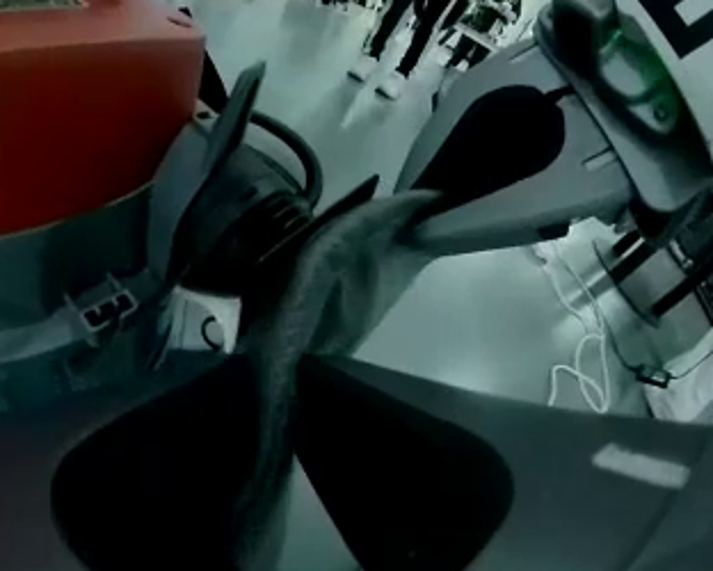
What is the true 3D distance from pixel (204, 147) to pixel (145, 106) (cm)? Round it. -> It comes to 3 centimetres.
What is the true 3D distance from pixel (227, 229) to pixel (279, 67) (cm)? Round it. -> It comes to 138 centimetres.
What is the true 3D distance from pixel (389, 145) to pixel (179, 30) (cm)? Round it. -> It comes to 117 centimetres.
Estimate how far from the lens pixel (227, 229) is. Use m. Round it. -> The camera is 0.13 metres from pixel (227, 229).
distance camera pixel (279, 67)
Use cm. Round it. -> 118 centimetres or so.
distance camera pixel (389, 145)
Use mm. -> It's roughly 1185 millimetres from the lens.
